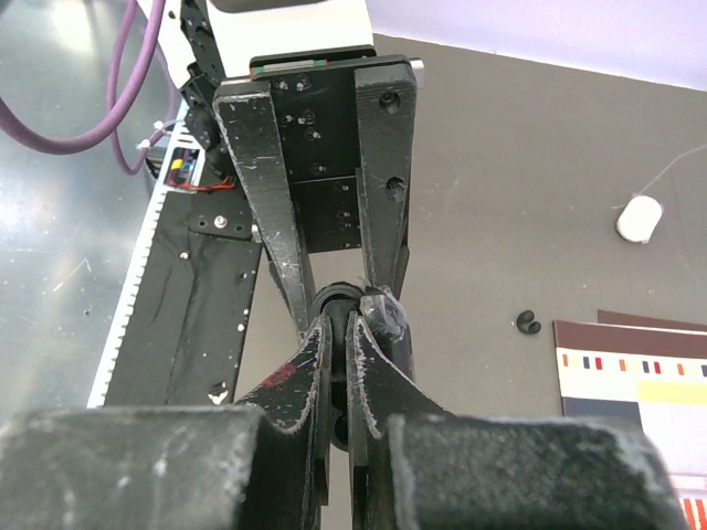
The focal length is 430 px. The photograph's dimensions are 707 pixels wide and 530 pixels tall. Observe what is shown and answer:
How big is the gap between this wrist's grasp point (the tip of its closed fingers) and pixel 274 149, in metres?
0.070

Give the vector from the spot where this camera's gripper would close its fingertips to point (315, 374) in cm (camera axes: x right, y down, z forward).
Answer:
(-0.5, 0.3, -5.4)

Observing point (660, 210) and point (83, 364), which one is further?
point (660, 210)

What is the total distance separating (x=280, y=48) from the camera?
16.3 centimetres

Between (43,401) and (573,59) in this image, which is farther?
(573,59)

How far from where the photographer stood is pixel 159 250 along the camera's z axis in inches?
17.99

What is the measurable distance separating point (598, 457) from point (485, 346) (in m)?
0.455

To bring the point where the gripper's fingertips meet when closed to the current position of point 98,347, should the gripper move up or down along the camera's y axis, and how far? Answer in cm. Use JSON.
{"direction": "down", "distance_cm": 5.6}

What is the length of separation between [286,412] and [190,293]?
0.403m

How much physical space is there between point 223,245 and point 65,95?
0.279 metres

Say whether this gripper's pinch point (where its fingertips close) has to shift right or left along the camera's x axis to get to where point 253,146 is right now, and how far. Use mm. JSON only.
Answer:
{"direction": "left", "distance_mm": 33}

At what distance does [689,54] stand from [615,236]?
0.355 metres

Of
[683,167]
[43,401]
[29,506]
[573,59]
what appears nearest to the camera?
[29,506]

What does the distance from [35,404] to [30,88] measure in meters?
0.373

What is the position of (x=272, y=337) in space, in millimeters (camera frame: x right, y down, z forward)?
(-83, 70, 443)

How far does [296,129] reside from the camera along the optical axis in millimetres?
175

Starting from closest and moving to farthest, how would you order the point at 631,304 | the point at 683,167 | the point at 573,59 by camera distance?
the point at 631,304 → the point at 683,167 → the point at 573,59

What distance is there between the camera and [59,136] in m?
0.493

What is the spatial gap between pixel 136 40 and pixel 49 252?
304mm

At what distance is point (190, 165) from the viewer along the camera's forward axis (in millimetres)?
501

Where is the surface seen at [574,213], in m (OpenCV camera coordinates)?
(0.280, -0.069, 0.543)

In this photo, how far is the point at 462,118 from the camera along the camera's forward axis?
1.892ft

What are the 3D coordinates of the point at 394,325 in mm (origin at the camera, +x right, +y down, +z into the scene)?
(14, 19, 146)

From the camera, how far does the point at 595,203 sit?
552 millimetres

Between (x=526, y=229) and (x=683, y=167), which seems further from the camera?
(x=683, y=167)

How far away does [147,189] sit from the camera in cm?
48.4

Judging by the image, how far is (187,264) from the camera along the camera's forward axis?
455mm
